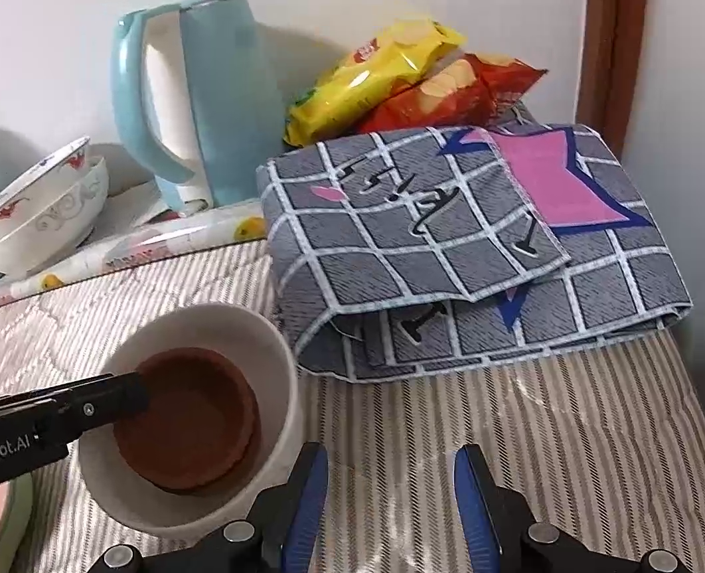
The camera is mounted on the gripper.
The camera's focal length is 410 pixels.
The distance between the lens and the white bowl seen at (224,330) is 21.0 centimetres.
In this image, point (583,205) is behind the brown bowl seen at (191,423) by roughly 6.2 centimetres.
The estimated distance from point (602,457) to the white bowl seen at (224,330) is 21.3 centimetres.
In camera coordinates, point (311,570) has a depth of 15.9 centimetres.
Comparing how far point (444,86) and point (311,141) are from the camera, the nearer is point (444,86).
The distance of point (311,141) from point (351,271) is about 21.9 centimetres.
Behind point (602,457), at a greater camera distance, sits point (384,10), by 20.6 centimetres.
